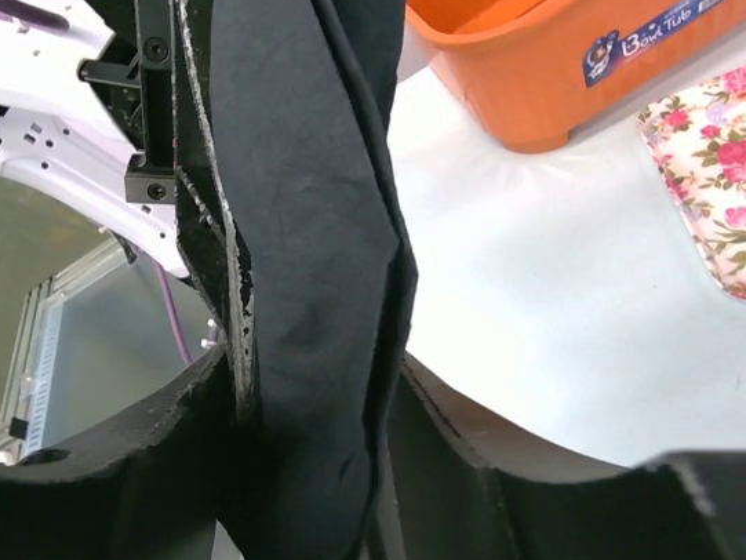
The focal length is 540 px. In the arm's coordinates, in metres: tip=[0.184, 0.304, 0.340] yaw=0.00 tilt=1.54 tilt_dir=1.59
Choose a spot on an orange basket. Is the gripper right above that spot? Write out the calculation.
Orange basket: at (539, 42)
Going straight down, the gripper lands at: (546, 556)
Offset right in the image ~ 0.110 m
Offset up in the image ~ 0.332 m
Image right, in the arm's axes = (cos(yaw), sin(yaw)) = (cos(0.00), sin(0.00)) = (1.000, 0.000)
Image up, in the arm's axes = (-sin(yaw), cos(yaw)) = (0.000, 1.000)
Move = offset right * image right + offset up * image up = 0.110 * (1.000, 0.000) + 0.332 * (0.000, 1.000) = (0.110, 0.332) m
Target = tip + move = (0.184, 0.304) + (0.110, 0.332) = (0.294, 0.636) m
Distance to move = sqrt(0.110**2 + 0.332**2) = 0.350 m
Lined up (within 0.02 m)? 0.350 >= 0.02, so no
